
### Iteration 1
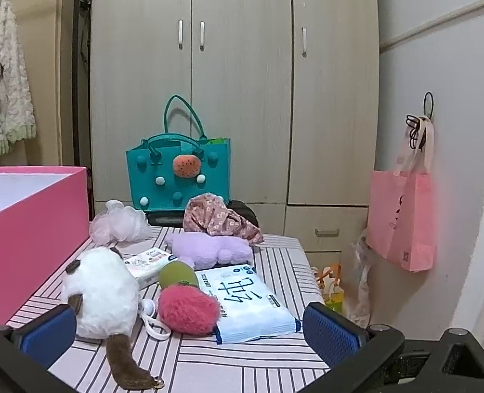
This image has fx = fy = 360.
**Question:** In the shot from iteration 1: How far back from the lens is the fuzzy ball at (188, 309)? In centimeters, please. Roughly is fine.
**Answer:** Around 29 centimetres

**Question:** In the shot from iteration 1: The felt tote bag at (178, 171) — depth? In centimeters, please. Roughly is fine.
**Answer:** Around 100 centimetres


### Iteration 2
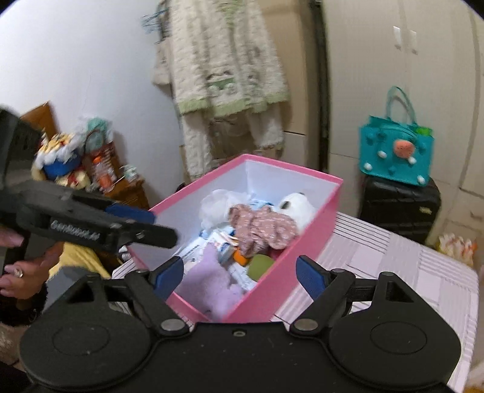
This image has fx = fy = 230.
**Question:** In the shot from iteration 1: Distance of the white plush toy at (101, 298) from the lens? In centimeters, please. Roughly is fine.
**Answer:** Around 26 centimetres

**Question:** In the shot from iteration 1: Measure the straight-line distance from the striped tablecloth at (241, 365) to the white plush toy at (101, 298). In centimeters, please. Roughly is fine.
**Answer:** Around 13 centimetres

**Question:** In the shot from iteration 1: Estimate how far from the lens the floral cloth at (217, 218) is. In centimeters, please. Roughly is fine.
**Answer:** Around 46 centimetres

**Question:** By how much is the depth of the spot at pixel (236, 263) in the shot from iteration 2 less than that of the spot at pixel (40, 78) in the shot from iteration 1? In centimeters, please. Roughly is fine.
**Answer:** 80 centimetres

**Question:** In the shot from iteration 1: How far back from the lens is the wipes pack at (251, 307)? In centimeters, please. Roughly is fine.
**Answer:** Around 33 centimetres

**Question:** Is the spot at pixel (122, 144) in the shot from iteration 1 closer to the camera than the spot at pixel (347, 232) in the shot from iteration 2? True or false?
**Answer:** False

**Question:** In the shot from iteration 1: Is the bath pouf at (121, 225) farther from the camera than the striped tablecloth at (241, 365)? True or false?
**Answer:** True

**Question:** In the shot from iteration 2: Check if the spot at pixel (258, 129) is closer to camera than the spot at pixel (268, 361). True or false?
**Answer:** False

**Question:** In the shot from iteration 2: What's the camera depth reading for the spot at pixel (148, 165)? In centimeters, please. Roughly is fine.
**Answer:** Around 137 centimetres

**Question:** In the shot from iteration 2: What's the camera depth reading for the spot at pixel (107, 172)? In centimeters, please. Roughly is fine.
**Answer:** Around 93 centimetres

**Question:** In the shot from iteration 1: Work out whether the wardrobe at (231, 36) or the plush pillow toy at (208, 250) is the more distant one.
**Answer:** The wardrobe

